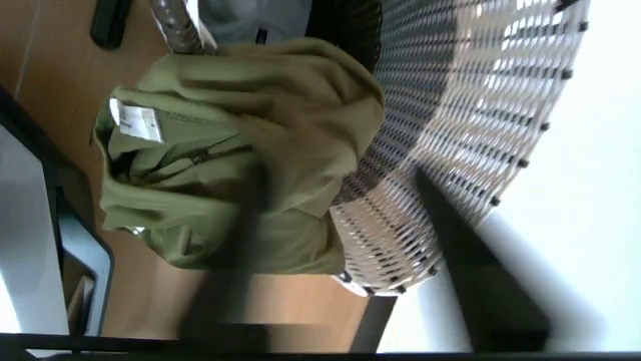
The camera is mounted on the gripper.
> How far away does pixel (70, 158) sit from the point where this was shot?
51.0 cm.
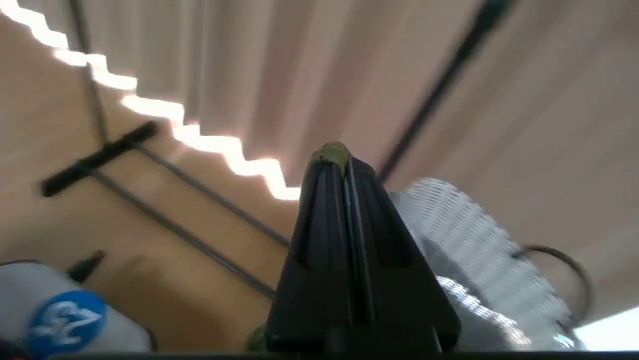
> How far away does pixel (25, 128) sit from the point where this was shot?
91.0 cm.
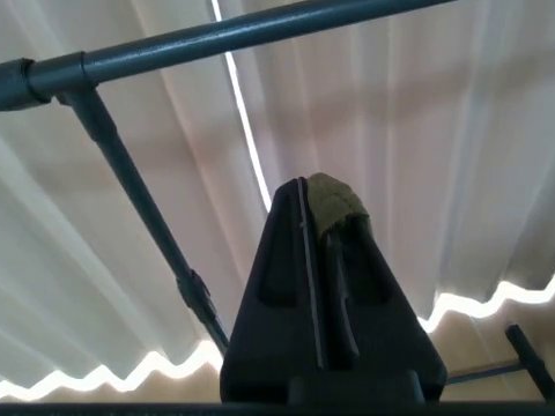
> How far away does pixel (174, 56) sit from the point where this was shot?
24.8 cm.
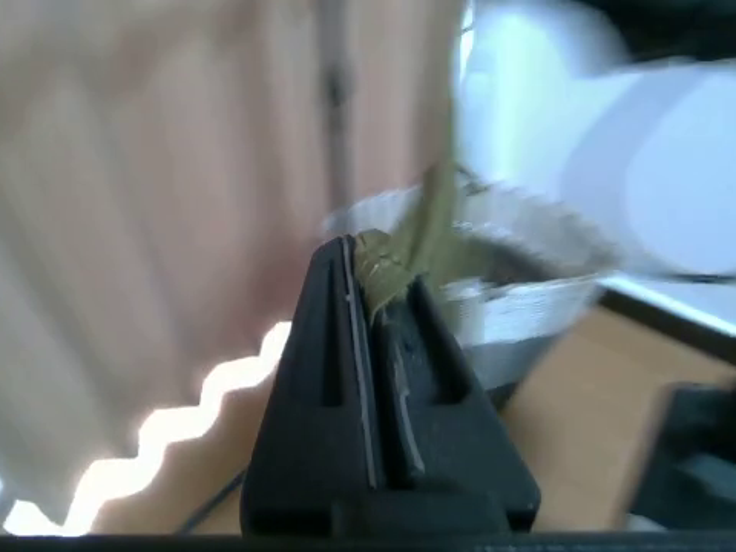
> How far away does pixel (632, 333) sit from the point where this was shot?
136.7 cm.
